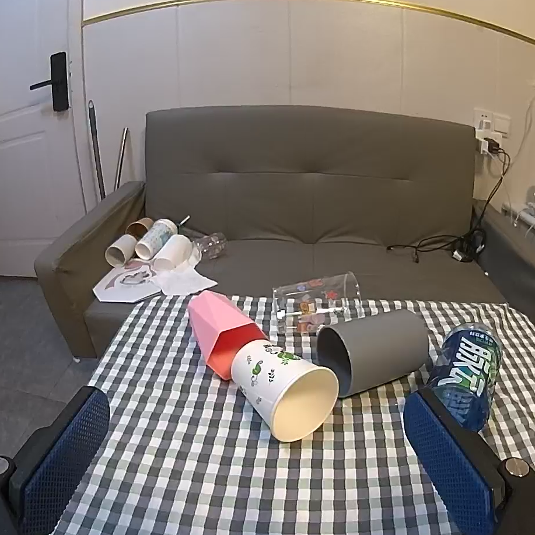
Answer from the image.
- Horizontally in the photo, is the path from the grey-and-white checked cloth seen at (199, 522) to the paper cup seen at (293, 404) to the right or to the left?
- right
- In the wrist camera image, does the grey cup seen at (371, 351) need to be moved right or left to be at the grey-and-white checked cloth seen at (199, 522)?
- left
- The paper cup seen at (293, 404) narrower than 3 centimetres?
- no
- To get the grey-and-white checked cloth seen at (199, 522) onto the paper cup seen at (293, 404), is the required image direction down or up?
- up
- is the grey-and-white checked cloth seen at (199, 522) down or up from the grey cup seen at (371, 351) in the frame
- down
